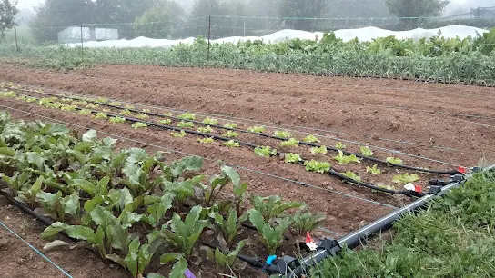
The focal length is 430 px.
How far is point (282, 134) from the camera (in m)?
5.22
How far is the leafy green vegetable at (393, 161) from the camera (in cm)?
431.2
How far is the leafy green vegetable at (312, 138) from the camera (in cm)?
503.9
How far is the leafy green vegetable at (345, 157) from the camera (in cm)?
437.5
